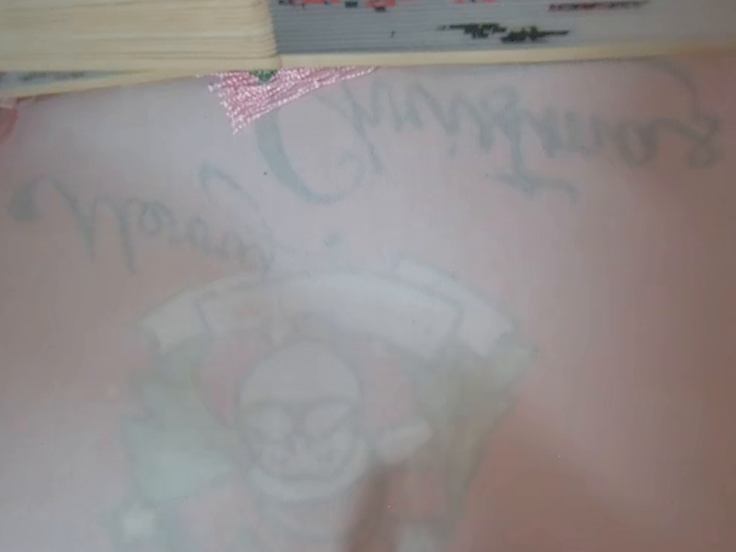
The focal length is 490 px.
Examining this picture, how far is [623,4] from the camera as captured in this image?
0.126 meters

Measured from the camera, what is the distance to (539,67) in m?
0.147

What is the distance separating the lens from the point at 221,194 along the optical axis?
0.473 feet

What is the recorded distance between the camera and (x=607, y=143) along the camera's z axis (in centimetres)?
13.8

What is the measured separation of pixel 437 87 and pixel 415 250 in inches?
1.87

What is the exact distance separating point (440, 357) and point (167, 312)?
3.01 inches

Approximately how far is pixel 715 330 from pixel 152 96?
168 mm

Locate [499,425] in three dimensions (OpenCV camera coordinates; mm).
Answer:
(31, 34, 119)

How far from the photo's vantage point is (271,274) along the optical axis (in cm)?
13.5

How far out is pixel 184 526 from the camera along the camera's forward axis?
4.55 inches

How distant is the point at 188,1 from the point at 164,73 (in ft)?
0.084

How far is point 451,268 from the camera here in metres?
0.132

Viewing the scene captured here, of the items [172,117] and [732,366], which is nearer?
[732,366]

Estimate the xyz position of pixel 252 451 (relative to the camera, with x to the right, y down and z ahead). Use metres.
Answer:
(-0.030, 0.043, 0.121)

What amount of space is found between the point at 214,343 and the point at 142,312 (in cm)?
2.4

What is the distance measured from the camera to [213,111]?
153 millimetres

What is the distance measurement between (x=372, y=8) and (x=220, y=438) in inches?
4.36

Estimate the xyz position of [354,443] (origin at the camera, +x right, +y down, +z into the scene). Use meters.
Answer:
(-0.004, 0.039, 0.120)

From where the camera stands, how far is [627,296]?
4.95 inches
